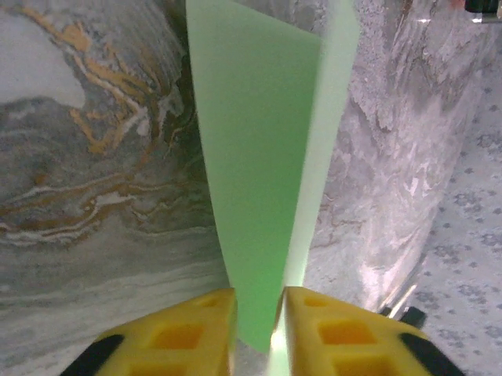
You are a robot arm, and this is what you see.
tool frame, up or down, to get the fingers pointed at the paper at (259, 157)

Move up.

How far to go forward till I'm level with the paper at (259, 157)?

Estimated 2.7 cm.

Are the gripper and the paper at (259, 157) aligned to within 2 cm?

nope

